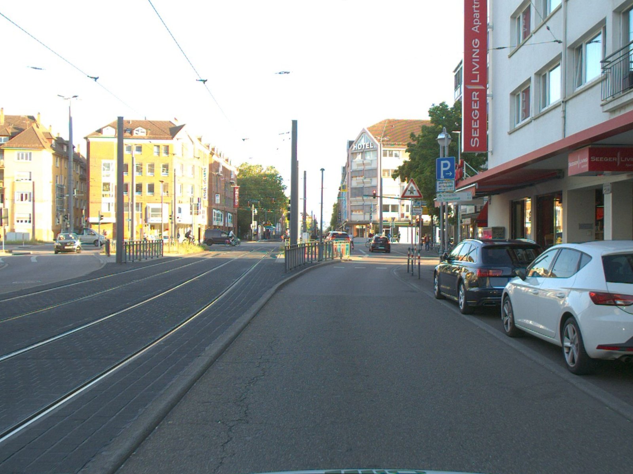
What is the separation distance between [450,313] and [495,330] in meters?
2.46

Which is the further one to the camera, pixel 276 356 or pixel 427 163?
pixel 427 163

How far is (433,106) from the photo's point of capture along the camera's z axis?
4902cm

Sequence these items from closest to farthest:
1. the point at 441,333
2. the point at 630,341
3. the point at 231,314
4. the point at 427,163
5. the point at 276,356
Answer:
the point at 630,341 → the point at 276,356 → the point at 441,333 → the point at 231,314 → the point at 427,163

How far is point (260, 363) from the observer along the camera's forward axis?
7770 millimetres

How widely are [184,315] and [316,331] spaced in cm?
271

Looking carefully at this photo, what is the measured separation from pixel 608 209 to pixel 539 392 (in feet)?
35.6

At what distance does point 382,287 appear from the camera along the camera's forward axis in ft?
61.6

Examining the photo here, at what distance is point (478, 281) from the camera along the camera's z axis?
1198cm

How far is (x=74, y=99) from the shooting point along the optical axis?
64.3 m

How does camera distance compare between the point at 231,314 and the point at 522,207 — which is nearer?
the point at 231,314

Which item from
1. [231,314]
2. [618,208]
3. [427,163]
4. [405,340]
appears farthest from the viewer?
[427,163]

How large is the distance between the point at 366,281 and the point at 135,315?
10.8 metres

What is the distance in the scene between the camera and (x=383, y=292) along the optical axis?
686 inches

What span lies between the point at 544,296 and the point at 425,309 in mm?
5389

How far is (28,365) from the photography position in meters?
7.19

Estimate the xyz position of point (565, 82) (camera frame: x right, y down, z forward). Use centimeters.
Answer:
(732, -433, 1851)

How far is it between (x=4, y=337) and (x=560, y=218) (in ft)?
52.4

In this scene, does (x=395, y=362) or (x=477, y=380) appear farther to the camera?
(x=395, y=362)

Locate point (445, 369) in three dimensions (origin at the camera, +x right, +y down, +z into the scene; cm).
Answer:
(151, 148, 740)

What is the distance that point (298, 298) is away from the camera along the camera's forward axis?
15.3 m

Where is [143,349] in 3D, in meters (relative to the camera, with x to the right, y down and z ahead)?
(-2.22, 1.37, 8.30)

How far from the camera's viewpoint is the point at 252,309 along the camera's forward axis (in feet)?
40.7
